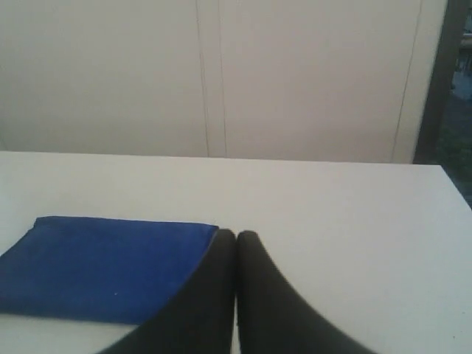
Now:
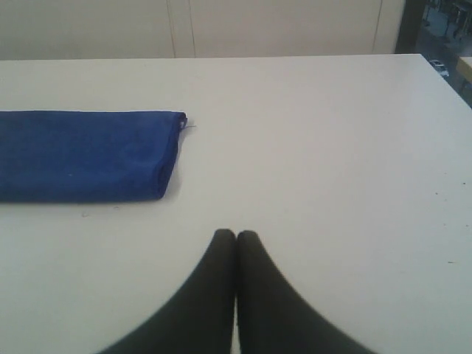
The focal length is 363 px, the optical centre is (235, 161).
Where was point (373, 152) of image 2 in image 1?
[395, 279]
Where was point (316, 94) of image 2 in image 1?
[338, 206]
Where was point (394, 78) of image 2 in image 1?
[414, 192]
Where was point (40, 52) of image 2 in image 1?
[85, 137]
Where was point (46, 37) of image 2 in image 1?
[91, 124]
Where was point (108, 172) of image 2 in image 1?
[150, 293]
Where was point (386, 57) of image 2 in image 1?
[405, 167]
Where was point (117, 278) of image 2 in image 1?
out of view
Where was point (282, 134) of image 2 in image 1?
[308, 252]
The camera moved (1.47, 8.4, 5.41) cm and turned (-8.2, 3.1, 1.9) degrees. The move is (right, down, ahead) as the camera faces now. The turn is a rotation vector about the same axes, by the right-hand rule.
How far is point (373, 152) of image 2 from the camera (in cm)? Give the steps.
In image 1: (395, 279)
Lens distortion: small
Corrected for the turn = (395, 279) rotated by (8.2, -3.1, -1.9) degrees = (370, 217)
Parallax in y = 217 - 152 = 65 px
Pixels from centre = 217 - 161 = 56 px
Depth = (focal length · move down - pixels from centre · move ahead) / parallax = (363 · 8.4 - 56 · 5.41) / 65 = (3049.2 - 302.96) / 65 = 2746.24 / 65 = 42.2 cm
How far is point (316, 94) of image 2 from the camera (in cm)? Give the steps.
In image 1: (338, 206)
Lens distortion: small
Corrected for the turn = (338, 206) rotated by (8.2, -3.1, -1.9) degrees = (317, 151)
Parallax in y = 151 - 94 = 57 px
Pixels from centre = 151 - 161 = -10 px
Depth = (focal length · move down - pixels from centre · move ahead) / parallax = (363 · 8.4 - (-10) · 5.41) / 57 = (3049.2 - (-54.1)) / 57 = 3103.3 / 57 = 54.4 cm
